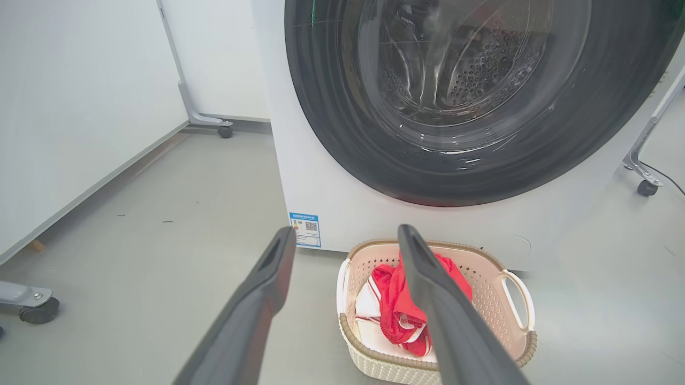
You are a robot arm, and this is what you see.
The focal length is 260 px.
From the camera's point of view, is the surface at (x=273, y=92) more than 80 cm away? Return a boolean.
false

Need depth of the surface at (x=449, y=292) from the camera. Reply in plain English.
From where the picture was taken, the surface at (x=449, y=292) is about 6.8 cm away.

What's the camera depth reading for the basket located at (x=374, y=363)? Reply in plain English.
The depth of the basket located at (x=374, y=363) is 30.6 cm.

